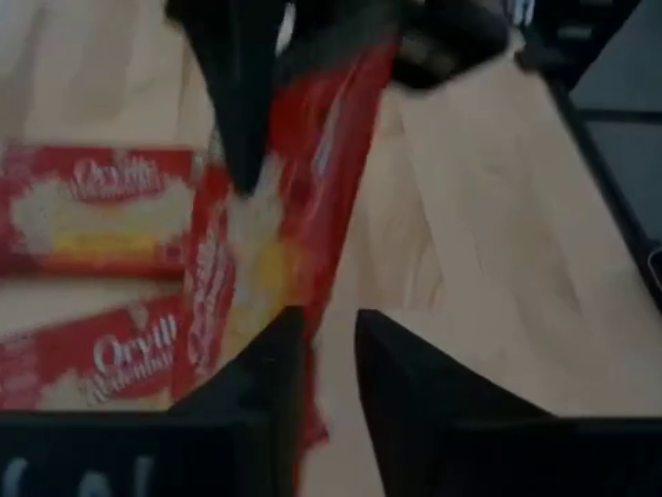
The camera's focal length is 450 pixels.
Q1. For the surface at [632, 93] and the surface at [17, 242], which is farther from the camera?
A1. surface at [632, 93]

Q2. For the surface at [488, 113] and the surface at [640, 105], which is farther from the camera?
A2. surface at [640, 105]

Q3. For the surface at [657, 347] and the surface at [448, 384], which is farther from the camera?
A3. surface at [657, 347]

